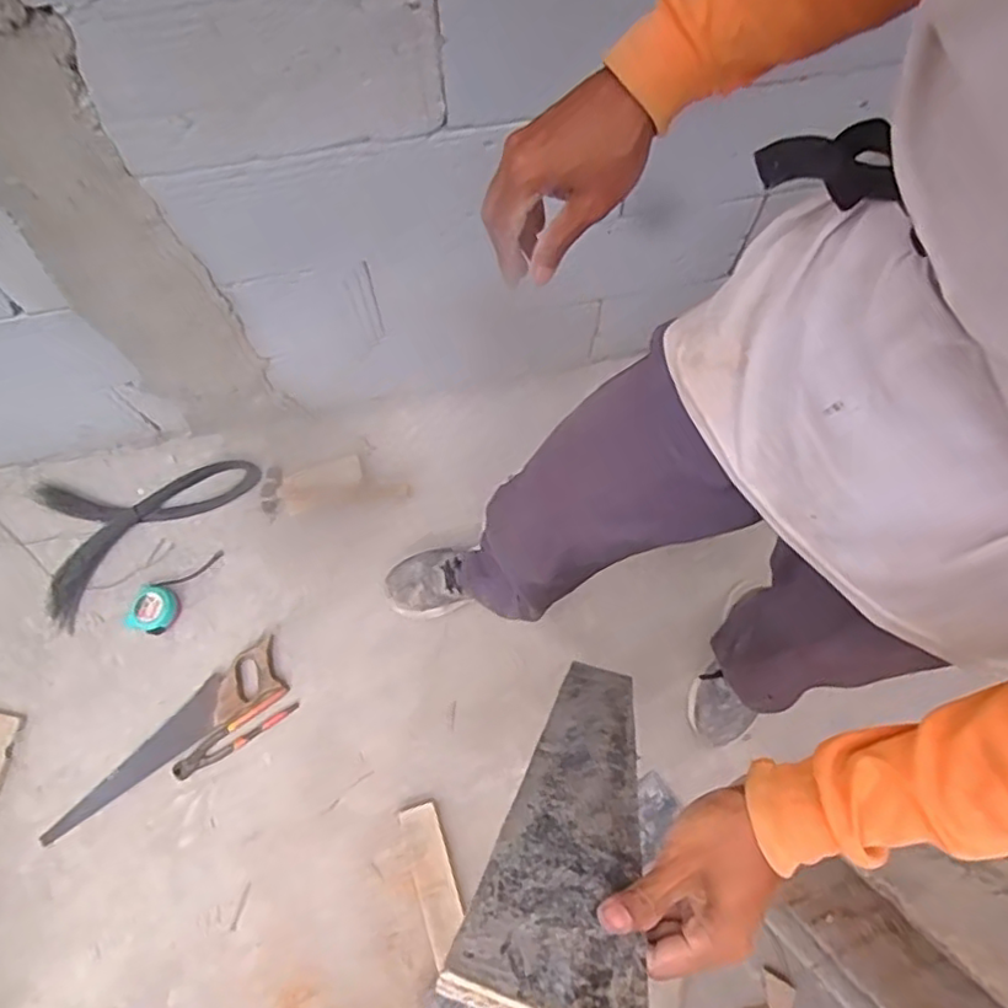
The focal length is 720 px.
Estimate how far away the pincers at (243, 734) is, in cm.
120.6
